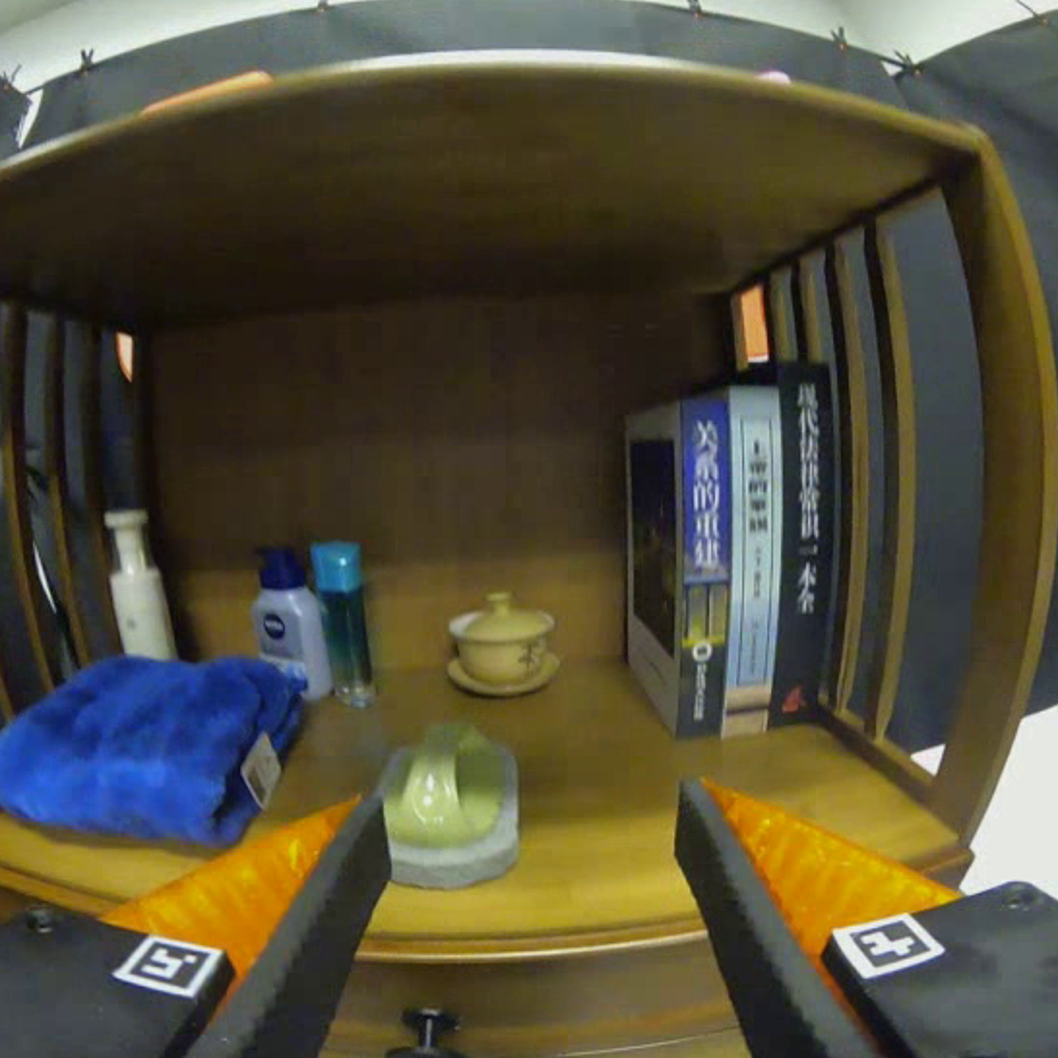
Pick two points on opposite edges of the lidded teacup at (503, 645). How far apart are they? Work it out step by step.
Physical size ≈ 8.2 cm
Endpoints: (452, 641), (553, 649)
Apparent size = √((553 − 452)² + (649 − 641)²) = 101 px
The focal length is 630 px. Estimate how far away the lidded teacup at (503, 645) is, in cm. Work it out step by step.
Distance = focal length × physical size ÷ apparent size = 630 × 8.2 ÷ 101 = 51.1 cm
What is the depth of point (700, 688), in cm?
40.6
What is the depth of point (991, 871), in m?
0.336
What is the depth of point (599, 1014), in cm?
23.4
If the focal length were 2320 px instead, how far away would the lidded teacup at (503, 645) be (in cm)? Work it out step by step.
Distance = focal length × physical size ÷ apparent size = 2320 × 8.2 ÷ 101 = 188.4 cm
